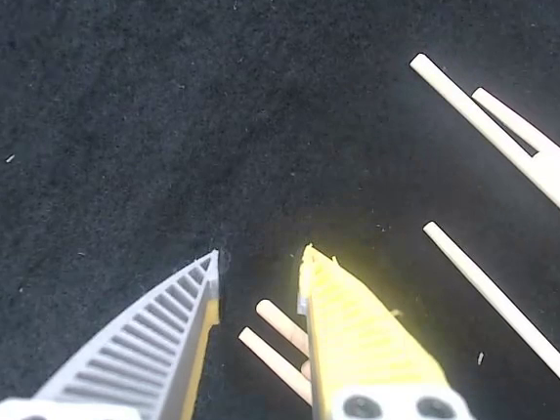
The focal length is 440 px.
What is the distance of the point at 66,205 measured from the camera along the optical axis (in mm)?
148

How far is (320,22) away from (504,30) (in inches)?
2.87

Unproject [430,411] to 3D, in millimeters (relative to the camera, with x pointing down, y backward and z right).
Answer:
(34, -76, 25)

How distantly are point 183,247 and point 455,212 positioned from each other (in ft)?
0.32

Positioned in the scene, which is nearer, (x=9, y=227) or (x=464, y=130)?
(x=9, y=227)

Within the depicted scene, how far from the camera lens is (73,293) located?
0.14 m

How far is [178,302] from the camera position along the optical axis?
0.11 meters

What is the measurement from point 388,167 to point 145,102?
0.296ft

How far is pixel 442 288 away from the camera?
0.16 m

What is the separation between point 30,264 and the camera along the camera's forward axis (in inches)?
5.68

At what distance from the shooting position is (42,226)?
0.480 ft

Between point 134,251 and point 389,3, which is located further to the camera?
point 389,3

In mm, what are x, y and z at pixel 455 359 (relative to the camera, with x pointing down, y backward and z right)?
(52, -157, 61)

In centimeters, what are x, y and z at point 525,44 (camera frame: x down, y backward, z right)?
(-6.4, -17.5, 9.5)

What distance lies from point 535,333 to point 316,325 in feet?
0.34

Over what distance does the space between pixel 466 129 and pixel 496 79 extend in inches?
0.94

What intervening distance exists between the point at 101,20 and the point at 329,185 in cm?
10.1

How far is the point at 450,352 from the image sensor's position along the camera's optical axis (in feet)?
0.52

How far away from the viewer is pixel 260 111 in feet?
0.52

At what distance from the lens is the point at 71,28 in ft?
0.51
